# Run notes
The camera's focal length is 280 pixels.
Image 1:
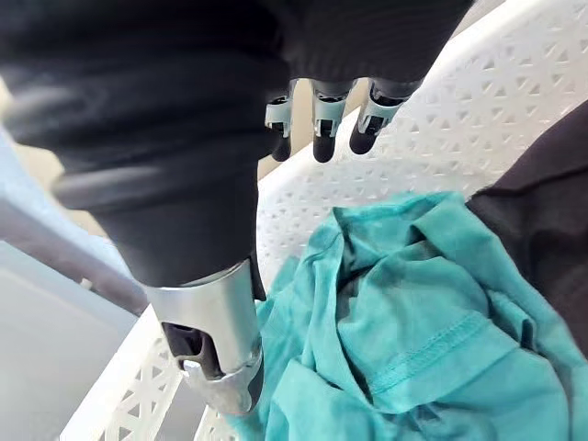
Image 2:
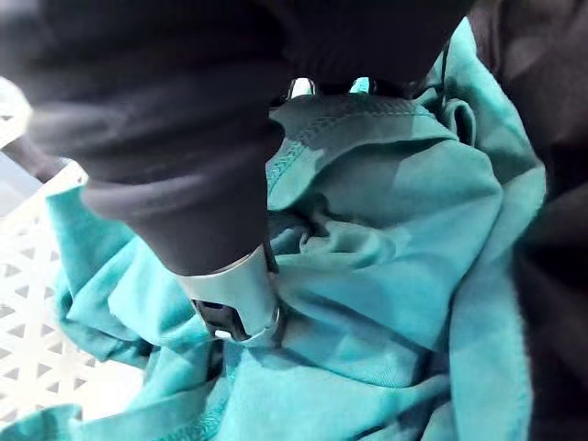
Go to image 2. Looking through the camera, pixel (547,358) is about 3.4 inches away.
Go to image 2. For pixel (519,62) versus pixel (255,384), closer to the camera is pixel (255,384).
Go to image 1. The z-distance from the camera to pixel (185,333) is 2.5 inches.
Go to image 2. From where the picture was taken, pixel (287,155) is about 4.3 inches away.
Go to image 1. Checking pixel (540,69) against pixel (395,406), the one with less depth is pixel (395,406).
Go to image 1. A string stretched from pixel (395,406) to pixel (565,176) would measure 5.7 inches.
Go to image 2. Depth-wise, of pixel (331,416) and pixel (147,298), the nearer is pixel (331,416).
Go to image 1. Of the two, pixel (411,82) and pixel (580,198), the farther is pixel (580,198).
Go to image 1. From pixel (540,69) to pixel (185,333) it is 8.5 inches.
